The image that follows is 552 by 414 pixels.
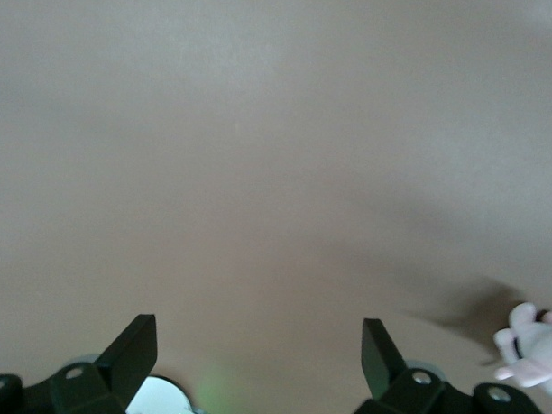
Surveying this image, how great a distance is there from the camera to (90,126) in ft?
1.86

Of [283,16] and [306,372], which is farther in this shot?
[306,372]

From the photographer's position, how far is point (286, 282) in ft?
1.96

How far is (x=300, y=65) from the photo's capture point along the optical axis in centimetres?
51.1

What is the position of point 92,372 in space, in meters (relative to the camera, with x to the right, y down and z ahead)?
(-0.058, 0.053, 0.110)

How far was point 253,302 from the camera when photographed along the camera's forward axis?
61.3 centimetres

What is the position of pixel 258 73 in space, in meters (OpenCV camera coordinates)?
(-0.026, -0.199, 0.521)

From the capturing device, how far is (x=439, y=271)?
0.56 metres

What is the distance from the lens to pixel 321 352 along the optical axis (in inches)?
24.52

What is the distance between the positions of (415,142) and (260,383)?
509mm

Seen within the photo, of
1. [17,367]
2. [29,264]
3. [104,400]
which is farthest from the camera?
[17,367]

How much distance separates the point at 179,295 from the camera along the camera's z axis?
2.053ft

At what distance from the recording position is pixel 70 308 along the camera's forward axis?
0.66m

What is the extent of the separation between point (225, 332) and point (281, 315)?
0.11 m

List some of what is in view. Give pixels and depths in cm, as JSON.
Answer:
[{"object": "puppy plush", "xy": [536, 353], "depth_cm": 51.4}]

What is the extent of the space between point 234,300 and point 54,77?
1.533ft

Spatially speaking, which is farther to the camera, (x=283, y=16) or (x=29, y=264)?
(x=29, y=264)

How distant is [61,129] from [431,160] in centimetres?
59.2
